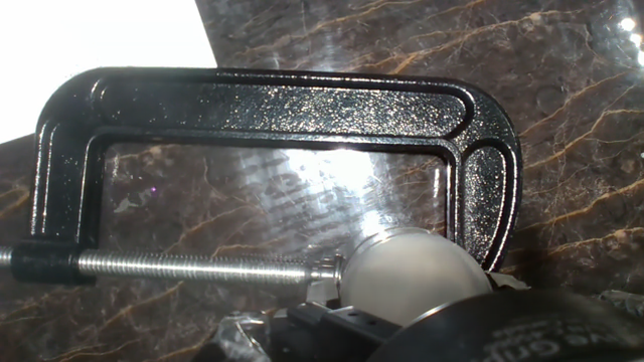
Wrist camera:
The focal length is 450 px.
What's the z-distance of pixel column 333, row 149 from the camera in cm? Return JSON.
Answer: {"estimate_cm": 28.6}
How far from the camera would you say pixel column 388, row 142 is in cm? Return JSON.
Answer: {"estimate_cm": 27.4}
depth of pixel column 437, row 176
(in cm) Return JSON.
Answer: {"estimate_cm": 28.5}
